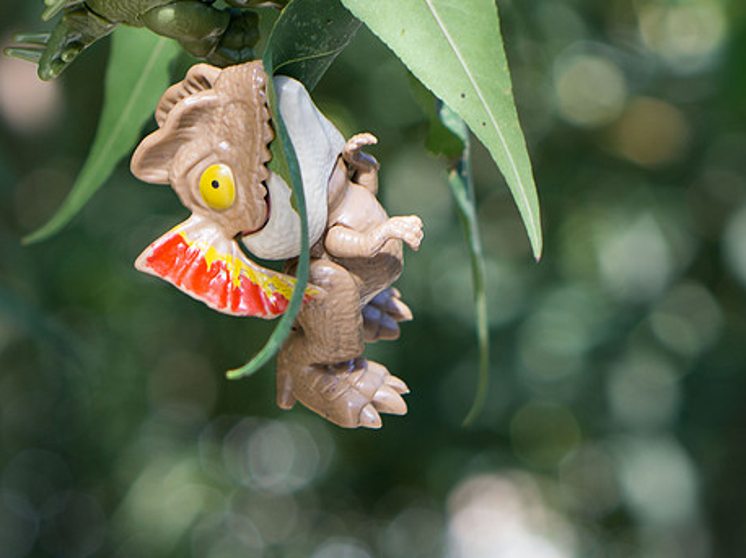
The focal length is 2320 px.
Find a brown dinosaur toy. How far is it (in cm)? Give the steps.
Position in the image: (267, 228)
Edges: (191, 69), (391, 414)
Size in the image = sqrt((391 - 191)**2 + (414 - 69)**2) = 399 px
Actual size ~ 5.4 cm
Distance from the camera = focal length * actual size / size in the image = 2320 * 5.4 / 399 = 31.4 cm
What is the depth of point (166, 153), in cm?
31.9
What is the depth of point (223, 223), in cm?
31.5
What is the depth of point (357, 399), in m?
0.312
